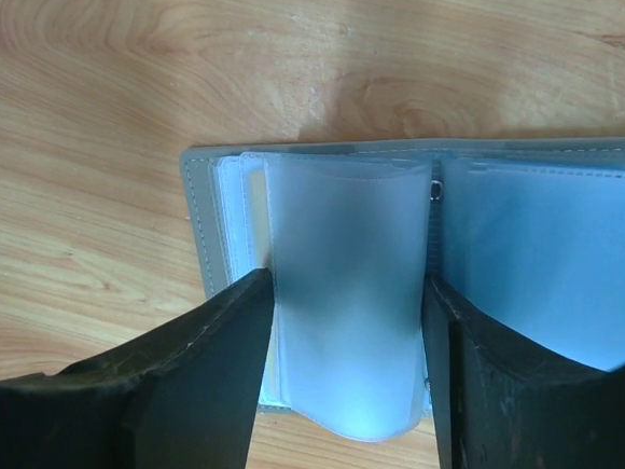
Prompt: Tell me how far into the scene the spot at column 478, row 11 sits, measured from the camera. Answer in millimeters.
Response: approx. 116 millimeters

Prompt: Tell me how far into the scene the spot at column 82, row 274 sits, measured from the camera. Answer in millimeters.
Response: approx. 185 millimeters

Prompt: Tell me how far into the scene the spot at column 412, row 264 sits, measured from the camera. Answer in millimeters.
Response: approx. 128 millimeters

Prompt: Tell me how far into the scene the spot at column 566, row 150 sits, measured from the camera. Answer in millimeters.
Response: approx. 123 millimeters

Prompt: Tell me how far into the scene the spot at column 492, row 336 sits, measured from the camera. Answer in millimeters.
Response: approx. 88 millimeters

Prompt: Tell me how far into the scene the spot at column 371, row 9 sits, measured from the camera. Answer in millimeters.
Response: approx. 123 millimeters

